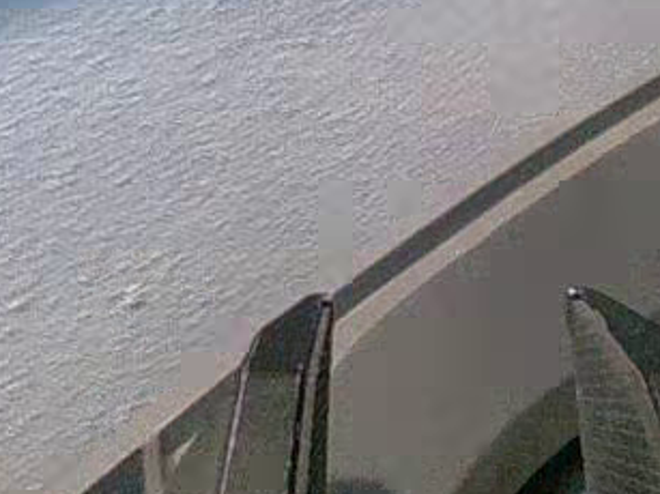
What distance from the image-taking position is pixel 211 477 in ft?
0.256

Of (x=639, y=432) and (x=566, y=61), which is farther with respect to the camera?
(x=566, y=61)

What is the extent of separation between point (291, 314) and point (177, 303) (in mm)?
350

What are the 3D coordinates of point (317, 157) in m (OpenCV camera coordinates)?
(-0.007, -0.048, 0.468)

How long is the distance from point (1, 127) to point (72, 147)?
32 millimetres

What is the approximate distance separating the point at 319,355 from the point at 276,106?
367 millimetres

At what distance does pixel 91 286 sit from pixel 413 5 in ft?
0.765

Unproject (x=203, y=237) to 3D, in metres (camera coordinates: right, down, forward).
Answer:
(-0.064, -0.005, 0.442)

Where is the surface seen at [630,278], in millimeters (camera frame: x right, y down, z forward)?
(125, 13, 358)

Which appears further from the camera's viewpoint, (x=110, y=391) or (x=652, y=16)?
(x=652, y=16)

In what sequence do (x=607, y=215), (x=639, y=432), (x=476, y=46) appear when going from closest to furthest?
1. (x=639, y=432)
2. (x=607, y=215)
3. (x=476, y=46)

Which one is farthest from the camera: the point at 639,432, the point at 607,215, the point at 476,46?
the point at 476,46

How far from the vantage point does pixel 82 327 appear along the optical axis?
42.0 cm

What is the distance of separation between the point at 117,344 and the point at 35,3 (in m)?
0.165

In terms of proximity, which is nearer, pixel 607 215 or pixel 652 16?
pixel 607 215

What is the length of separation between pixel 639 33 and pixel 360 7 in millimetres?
232

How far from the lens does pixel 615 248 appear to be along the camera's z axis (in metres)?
0.355

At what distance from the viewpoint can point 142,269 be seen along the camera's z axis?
42.9cm

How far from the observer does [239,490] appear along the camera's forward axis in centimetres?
7.6

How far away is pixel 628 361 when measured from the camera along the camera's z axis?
3.52 inches

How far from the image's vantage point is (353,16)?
1.523 feet

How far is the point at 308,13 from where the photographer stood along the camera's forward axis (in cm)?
44.9

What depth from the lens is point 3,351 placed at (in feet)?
1.322
